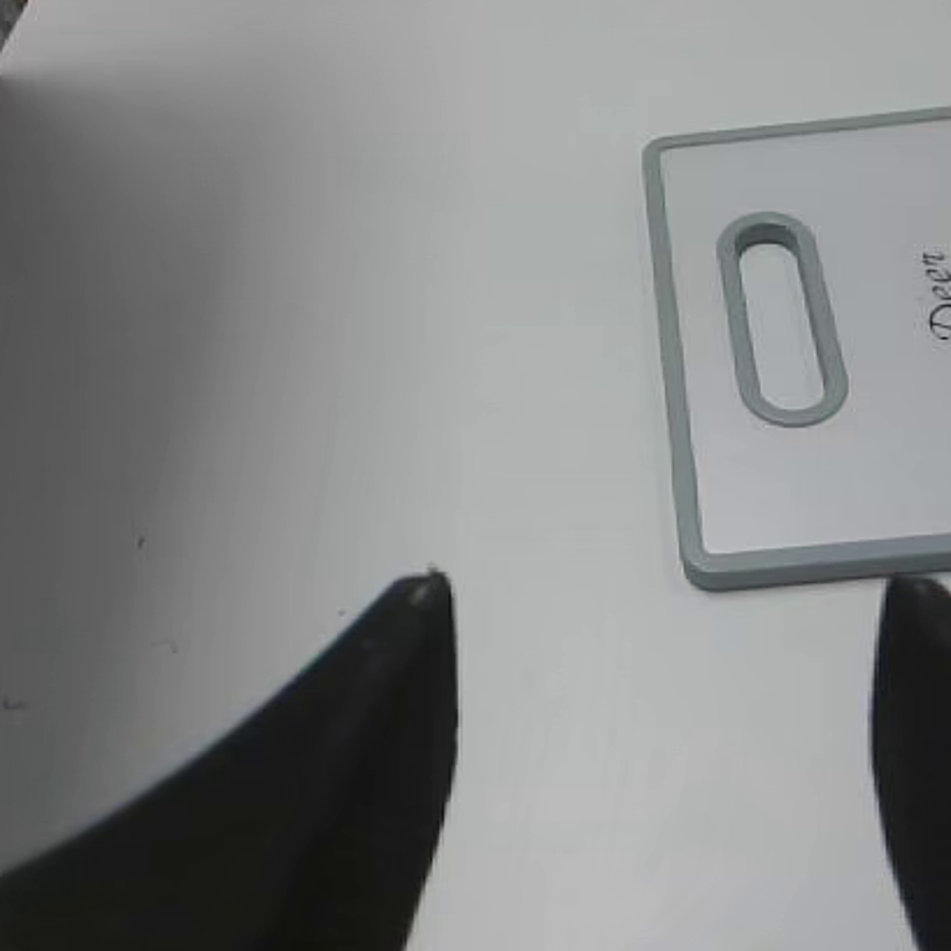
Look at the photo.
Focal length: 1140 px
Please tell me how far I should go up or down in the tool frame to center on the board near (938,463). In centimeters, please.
down: 10.2
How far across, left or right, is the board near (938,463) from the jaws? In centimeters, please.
right: 9.9
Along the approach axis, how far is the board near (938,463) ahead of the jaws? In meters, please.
0.260
